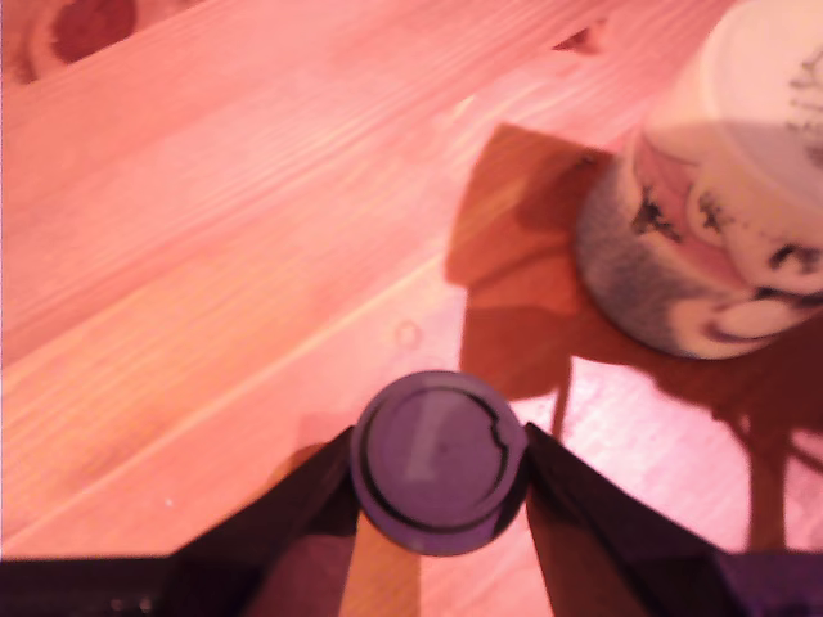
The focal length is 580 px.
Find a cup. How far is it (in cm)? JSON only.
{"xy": [720, 219], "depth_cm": 14.7}
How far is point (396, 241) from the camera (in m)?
0.21
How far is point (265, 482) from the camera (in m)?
0.18
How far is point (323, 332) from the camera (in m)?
0.20
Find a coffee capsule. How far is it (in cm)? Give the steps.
Position in the image: (436, 460)
Endpoints: (439, 370), (439, 555)
Span in pixels = 555 − 370 = 185 px
Physical span ≈ 3.8 cm
Depth = focal length × physical span / span in pixels = 580 × 3.8 / 185 = 11.9 cm
